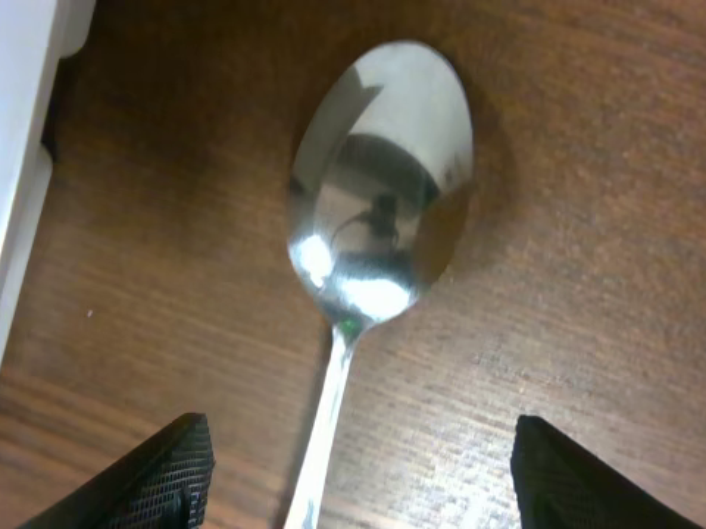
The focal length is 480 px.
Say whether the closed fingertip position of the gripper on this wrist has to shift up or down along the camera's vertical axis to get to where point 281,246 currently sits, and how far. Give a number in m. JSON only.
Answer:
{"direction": "up", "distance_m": 0.039}

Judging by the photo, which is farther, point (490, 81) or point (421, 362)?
point (421, 362)

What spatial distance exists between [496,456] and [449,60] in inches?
4.35

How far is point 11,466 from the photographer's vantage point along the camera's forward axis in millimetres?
156

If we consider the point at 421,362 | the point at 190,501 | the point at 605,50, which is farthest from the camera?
the point at 421,362

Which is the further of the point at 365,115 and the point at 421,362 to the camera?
the point at 421,362

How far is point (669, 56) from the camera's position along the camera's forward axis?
10.9 centimetres

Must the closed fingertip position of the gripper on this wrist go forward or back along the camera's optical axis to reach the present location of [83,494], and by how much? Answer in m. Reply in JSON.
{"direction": "back", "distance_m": 0.032}

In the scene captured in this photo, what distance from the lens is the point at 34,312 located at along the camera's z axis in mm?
140

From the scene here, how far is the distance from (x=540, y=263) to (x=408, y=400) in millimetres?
53

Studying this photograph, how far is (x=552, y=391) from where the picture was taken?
133mm

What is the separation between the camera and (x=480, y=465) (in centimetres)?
14.2

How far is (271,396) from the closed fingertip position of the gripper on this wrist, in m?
0.052

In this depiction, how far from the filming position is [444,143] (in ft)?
0.373

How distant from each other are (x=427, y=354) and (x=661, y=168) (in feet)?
0.248

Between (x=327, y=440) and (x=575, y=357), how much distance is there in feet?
0.246

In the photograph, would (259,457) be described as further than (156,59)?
Yes

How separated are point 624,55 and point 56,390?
0.181m

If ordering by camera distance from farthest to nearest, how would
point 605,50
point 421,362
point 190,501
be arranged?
point 421,362 > point 605,50 > point 190,501

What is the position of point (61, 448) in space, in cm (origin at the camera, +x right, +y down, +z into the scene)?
(-9.3, 5.9, 15.2)

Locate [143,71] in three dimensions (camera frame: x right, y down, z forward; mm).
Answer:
(-53, -49, 119)

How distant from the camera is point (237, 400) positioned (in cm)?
14.2

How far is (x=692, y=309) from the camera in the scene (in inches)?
4.88

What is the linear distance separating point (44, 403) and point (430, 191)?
0.134 m

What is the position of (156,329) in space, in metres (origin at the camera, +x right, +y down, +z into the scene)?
(-0.057, 0.019, 0.138)

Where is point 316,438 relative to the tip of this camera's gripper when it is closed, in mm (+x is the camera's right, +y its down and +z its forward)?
(-11, 18, 48)

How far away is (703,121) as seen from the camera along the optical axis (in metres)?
0.112
